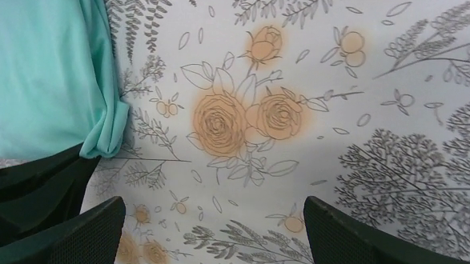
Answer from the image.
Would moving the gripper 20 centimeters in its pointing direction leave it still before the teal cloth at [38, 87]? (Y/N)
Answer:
N.
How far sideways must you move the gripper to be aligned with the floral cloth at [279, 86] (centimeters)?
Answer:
Right: 3.5 centimeters.
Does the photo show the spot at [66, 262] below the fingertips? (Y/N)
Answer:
Y.
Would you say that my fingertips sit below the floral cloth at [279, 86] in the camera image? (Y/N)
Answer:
Y.
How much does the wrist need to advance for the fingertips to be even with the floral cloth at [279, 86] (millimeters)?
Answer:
62 millimeters.
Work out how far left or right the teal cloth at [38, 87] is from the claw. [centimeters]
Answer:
Left: 14.3 centimeters.
